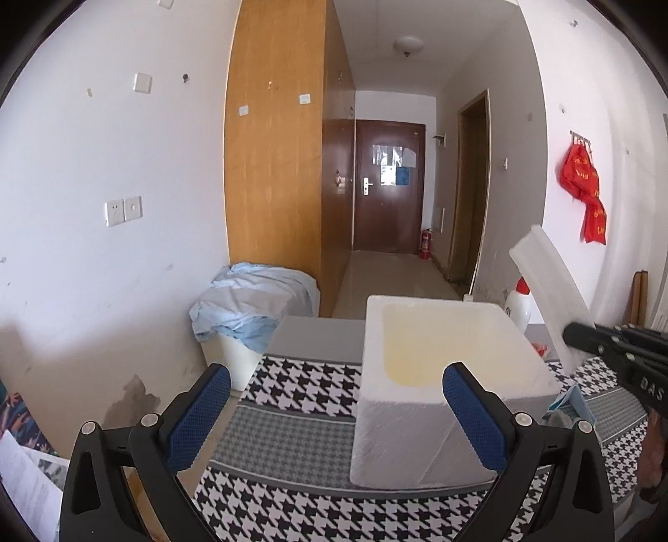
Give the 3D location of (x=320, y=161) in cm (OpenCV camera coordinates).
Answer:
(-7.8, -67.4, 122.4)

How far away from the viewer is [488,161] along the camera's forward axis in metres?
1.652

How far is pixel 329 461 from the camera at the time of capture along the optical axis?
0.261 meters

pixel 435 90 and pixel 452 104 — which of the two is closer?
pixel 452 104

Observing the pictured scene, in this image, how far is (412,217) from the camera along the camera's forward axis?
11.945 feet

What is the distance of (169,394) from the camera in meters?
0.950

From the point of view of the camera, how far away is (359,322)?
57.1 centimetres

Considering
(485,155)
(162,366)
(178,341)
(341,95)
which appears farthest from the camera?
(485,155)

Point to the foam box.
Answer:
(411,431)

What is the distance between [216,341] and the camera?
1.116 m

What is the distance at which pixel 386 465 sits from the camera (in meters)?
0.195

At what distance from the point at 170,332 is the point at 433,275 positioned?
9.348ft

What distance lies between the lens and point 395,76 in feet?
7.711

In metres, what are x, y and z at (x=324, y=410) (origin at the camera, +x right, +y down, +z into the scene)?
(-0.017, 0.172, 0.341)

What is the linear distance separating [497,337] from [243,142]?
1491mm

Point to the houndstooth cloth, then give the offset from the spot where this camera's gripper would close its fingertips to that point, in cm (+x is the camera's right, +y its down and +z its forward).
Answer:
[301,384], offset (-5.5, 11.5, 26.0)

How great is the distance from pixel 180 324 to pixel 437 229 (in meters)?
3.232

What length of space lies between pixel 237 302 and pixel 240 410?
35.32 inches

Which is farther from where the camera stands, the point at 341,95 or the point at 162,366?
the point at 341,95

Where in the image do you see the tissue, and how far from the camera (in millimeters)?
(547,267), 151 millimeters
